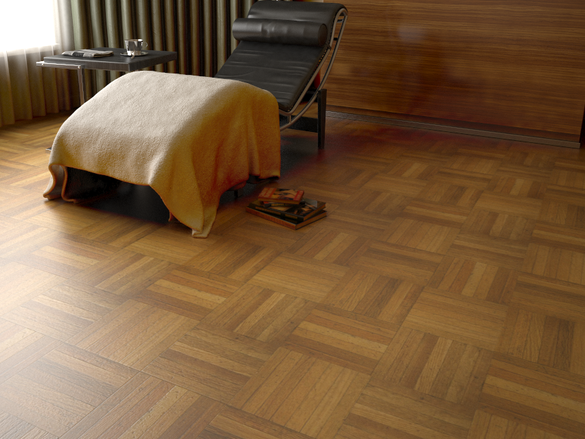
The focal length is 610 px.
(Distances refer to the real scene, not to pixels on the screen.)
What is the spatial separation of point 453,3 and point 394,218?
5.77ft

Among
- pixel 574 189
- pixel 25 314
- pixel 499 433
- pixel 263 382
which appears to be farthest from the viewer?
pixel 574 189

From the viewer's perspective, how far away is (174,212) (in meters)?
2.31

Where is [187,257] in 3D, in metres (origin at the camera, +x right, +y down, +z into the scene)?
(-0.37, 0.13, 2.16)

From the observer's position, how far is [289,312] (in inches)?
72.4

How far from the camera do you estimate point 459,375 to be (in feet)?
5.20

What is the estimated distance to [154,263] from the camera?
6.94 ft

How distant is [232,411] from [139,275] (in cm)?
74

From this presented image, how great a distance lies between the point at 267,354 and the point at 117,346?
403mm

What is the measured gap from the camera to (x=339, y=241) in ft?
7.57

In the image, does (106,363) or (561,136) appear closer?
(106,363)

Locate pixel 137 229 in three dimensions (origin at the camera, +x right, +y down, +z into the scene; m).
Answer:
(-0.60, 0.04, 2.38)

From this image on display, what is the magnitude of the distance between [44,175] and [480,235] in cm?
204

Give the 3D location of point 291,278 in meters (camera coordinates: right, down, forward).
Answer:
(0.00, 0.19, 2.03)

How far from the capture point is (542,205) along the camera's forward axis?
8.82ft

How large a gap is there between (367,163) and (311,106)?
141cm

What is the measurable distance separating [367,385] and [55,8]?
133 inches

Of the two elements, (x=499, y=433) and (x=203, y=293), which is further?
(x=203, y=293)

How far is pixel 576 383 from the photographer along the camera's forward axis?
1563mm

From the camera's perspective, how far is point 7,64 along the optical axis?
357 cm

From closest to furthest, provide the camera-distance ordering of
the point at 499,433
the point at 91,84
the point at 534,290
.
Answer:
1. the point at 499,433
2. the point at 534,290
3. the point at 91,84

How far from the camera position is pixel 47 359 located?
5.29 ft

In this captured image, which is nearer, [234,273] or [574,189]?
[234,273]
